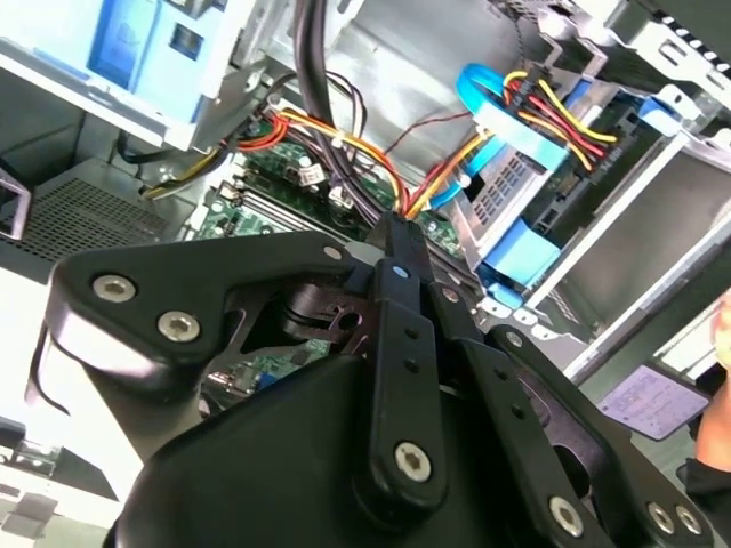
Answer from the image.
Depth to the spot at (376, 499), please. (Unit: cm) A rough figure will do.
6 cm
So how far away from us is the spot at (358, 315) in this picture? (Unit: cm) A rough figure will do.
12 cm
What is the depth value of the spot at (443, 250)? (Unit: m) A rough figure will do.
0.30 m
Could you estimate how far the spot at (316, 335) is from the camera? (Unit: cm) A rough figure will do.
11 cm
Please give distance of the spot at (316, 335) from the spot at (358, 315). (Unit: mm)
12 mm
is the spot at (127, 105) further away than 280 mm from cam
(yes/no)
no
